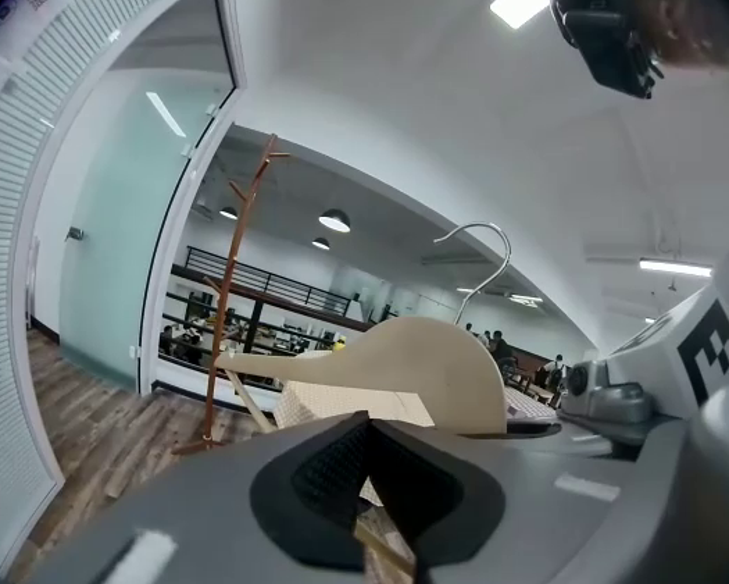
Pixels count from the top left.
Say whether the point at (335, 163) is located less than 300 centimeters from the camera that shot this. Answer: yes
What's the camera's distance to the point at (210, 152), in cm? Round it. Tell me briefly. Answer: The point at (210, 152) is at a depth of 120 centimeters.
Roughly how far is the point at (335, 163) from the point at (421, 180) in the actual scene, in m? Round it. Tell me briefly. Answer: The real-world distance between the point at (335, 163) and the point at (421, 180) is approximately 0.81 meters.
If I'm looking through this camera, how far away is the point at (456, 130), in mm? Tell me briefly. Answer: The camera sees the point at (456, 130) at a depth of 1949 millimeters.
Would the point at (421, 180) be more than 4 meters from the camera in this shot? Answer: no
